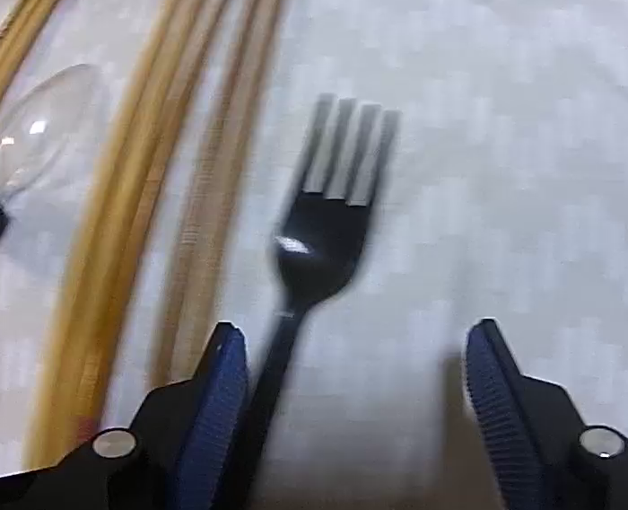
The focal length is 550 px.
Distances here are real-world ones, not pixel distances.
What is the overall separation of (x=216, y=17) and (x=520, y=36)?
0.353 feet

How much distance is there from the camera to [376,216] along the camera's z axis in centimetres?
16.2

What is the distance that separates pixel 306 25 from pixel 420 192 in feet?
0.234

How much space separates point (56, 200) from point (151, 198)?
39 mm

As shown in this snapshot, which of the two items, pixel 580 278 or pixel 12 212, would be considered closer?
pixel 580 278

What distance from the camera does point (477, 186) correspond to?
16.0cm

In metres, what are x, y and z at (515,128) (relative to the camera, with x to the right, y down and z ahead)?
(0.063, -0.039, 0.161)

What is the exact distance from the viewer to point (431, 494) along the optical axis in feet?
0.475

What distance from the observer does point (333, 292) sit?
0.523 ft

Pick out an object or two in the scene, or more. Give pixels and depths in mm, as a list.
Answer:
- pale patterned tablecloth (577,149): 157 mm
- black plastic fork (315,240): 163 mm
- spoon bowl (47,123): 186 mm

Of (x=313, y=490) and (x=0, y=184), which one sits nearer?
(x=313, y=490)

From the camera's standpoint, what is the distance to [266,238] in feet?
0.543

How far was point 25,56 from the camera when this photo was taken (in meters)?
0.195

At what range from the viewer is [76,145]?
0.182 m

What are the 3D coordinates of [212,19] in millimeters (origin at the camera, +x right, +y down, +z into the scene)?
(-38, -84, 184)

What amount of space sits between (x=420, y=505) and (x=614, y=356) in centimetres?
7.1

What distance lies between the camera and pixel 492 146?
16.1 cm

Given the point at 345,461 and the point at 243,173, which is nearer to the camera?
the point at 345,461
